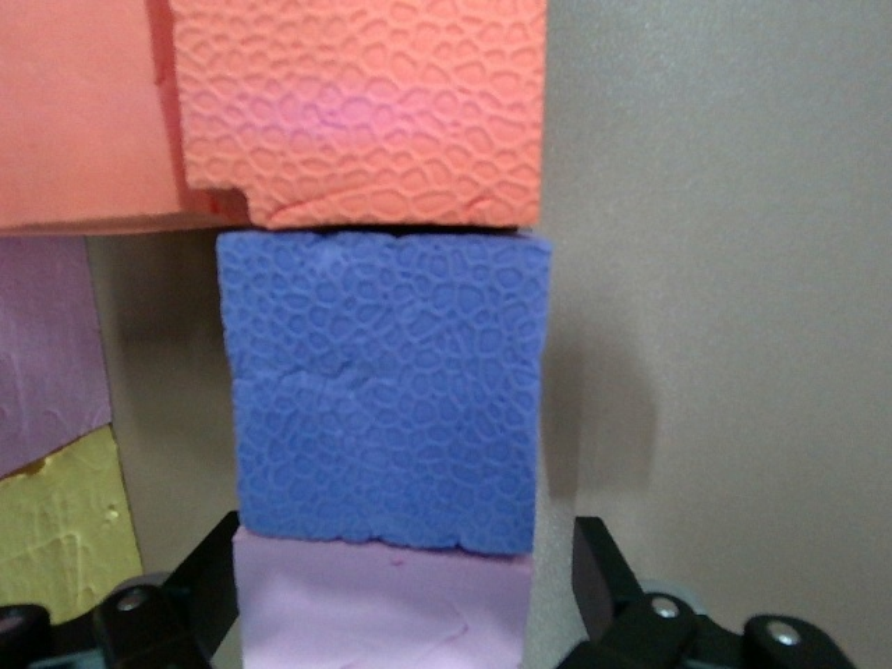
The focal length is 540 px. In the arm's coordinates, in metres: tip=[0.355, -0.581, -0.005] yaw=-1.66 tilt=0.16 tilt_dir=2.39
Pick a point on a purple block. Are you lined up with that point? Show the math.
Purple block: at (386, 602)
Spot straight below the gripper: (418, 538)
Offset right in the image ≈ 0.004 m
Offset up in the image ≈ 0.024 m (measured parallel to the ground, though from here the point appears below the landing spot)
Image right, in the arm's axes = (cos(yaw), sin(yaw)) = (cos(-1.66), sin(-1.66)) = (-0.089, -0.996)
Image up, in the arm's axes = (-sin(yaw), cos(yaw)) = (0.996, -0.089)
Move = offset right × image right + offset up × image up = 0.004 × (-0.089, -0.996) + 0.024 × (0.996, -0.089) = (0.024, -0.006) m
Target = tip + move = (0.355, -0.581) + (0.024, -0.006) = (0.379, -0.587) m
Length of the move = √(0.024² + (-0.006)²) = 0.025 m
Lined up (within 0.02 m)? 0.025 ≥ 0.02, so no
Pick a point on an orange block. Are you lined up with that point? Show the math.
Orange block: at (367, 109)
Spot straight below the gripper: (418, 538)
Offset right in the image ≈ 0.005 m (measured parallel to the ground, though from here the point appears left of the landing spot)
Offset up in the image ≈ 0.113 m
Image right, in the arm's axes = (cos(yaw), sin(yaw)) = (cos(-1.66), sin(-1.66)) = (-0.089, -0.996)
Image up, in the arm's axes = (-sin(yaw), cos(yaw)) = (0.996, -0.089)
Move = offset right × image right + offset up × image up = 0.005 × (-0.089, -0.996) + 0.113 × (0.996, -0.089) = (0.112, -0.015) m
Target = tip + move = (0.355, -0.581) + (0.112, -0.015) = (0.467, -0.596) m
Length of the move = √(0.112² + (-0.015)²) = 0.113 m
Lined up (within 0.02 m)? 0.113 ≥ 0.02, so no
